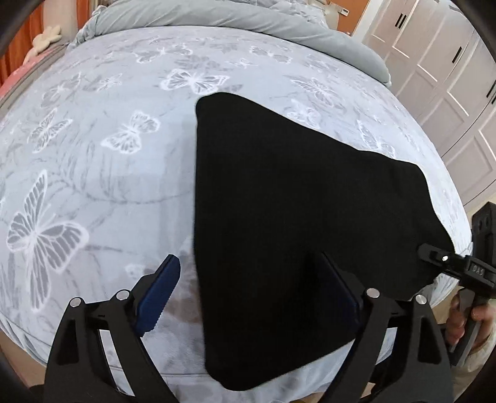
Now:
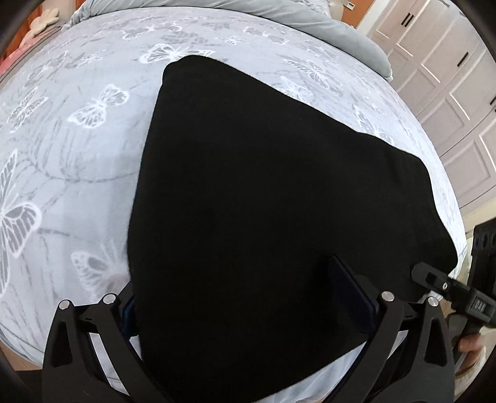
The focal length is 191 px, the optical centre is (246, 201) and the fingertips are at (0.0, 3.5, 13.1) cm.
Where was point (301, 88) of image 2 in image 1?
[310, 109]
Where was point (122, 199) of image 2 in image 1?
[171, 218]
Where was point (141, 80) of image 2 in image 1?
[168, 107]
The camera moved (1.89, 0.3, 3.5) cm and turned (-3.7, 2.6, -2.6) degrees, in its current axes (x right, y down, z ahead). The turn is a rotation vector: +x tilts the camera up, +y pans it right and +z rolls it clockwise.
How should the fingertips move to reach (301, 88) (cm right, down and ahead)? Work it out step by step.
In image 1: (310, 109)
Lens distortion: too large to triangulate
Estimated depth ≈ 25.3 cm
Right of the camera ≈ 8.6 cm
Down from the camera ≈ -17.8 cm
From the fingertips = (right, down, depth) − fingertips = (8.6, -17.8, 25.3) − (0.0, 3.5, 13.1) = (8.6, -21.3, 12.2) cm
Between the fingers? no
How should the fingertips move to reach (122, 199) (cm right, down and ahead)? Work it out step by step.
In image 1: (171, 218)
Lens distortion: too large to triangulate
Estimated depth ≈ 11.8 cm
Right of the camera ≈ -9.0 cm
Down from the camera ≈ -0.2 cm
From the fingertips = (right, down, depth) − fingertips = (-9.0, -0.2, 11.8) − (0.0, 3.5, 13.1) = (-9.0, -3.7, -1.3) cm
Between the fingers? no
